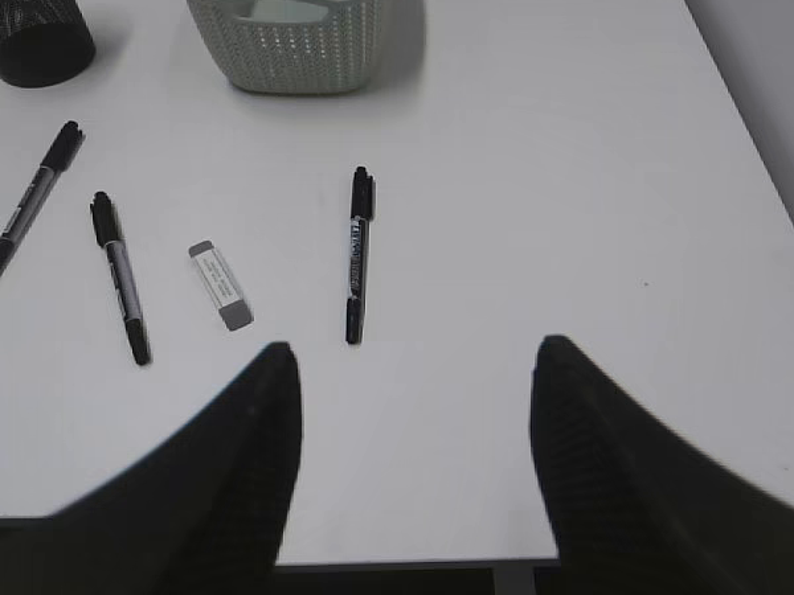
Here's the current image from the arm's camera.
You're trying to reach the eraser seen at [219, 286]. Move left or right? Left, as far as I can tell.
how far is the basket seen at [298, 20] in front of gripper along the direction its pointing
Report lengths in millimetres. Still 392 mm.
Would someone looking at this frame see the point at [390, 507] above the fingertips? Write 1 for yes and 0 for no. 0.
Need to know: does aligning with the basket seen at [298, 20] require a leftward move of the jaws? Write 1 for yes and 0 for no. 1
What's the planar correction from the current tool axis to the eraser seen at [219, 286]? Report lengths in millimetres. Shift 116 mm left and 105 mm down.
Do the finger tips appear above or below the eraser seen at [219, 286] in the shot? In the shot, the finger tips are below the eraser seen at [219, 286].
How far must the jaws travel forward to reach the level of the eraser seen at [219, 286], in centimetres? Close to 24.9 cm.
